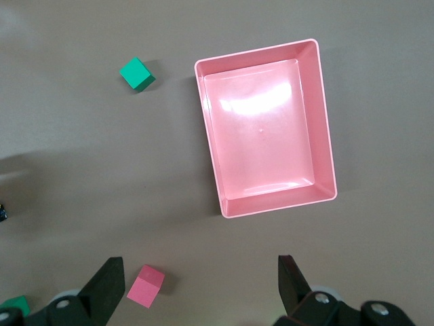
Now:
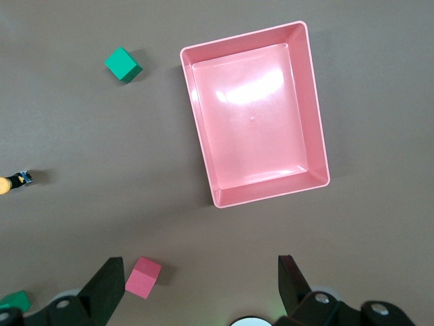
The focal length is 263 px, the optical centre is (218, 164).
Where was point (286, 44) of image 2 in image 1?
[296, 60]
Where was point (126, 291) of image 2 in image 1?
[128, 297]
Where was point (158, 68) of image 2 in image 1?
[170, 79]
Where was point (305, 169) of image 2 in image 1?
[311, 182]
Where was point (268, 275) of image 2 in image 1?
[271, 287]
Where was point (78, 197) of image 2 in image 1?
[85, 203]
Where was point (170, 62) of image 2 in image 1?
[183, 73]
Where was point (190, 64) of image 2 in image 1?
[202, 76]
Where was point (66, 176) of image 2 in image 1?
[75, 181]
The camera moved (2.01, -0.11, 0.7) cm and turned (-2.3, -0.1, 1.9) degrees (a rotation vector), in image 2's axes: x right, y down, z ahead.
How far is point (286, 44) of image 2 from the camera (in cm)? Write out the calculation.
Match in image 1: (296, 60)
Lens distortion: small
Without the rotation = (296, 60) rotated by (2.3, 0.1, -1.9) degrees = (294, 45)
Parallax in x = 294 - 286 = 8 px, too small to triangulate
Estimated depth ≈ 56.8 cm
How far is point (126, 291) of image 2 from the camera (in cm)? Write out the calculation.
Match in image 1: (128, 297)
Lens distortion: small
Without the rotation = (128, 297) rotated by (2.3, 0.1, -1.9) degrees = (134, 287)
Parallax in x = 134 - 126 = 8 px, too small to triangulate
Estimated depth ≈ 69.0 cm
